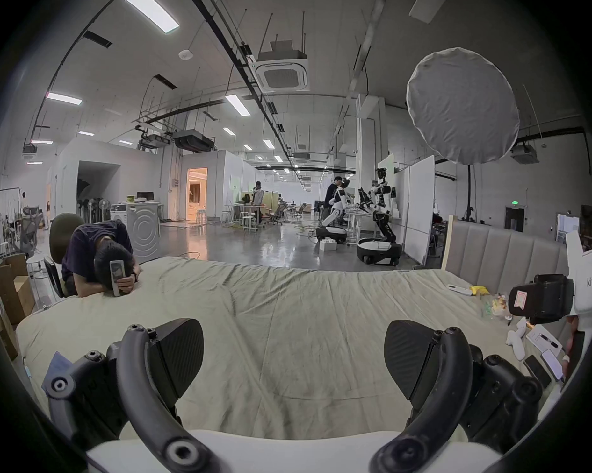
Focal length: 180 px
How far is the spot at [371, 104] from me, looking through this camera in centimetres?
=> 338.0 cm
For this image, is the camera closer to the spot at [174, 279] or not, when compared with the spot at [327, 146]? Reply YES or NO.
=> YES
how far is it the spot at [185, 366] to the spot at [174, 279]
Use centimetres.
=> 86.0 cm
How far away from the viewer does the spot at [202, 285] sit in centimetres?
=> 71.9 cm
